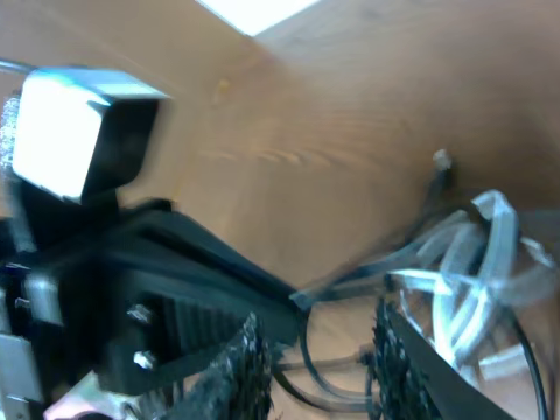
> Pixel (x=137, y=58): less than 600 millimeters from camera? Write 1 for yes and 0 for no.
0
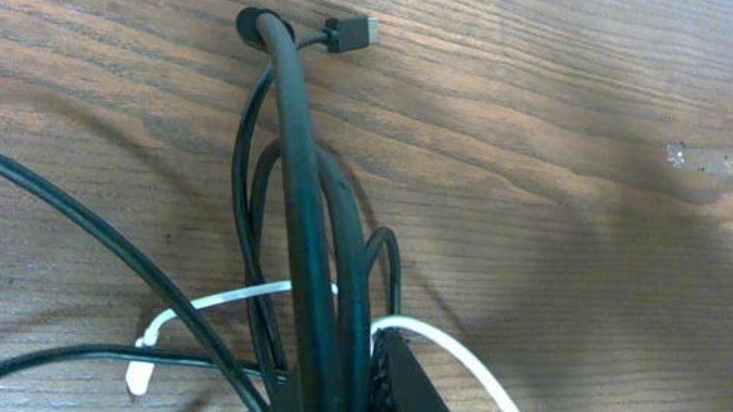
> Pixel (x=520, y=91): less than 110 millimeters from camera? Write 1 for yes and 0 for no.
0
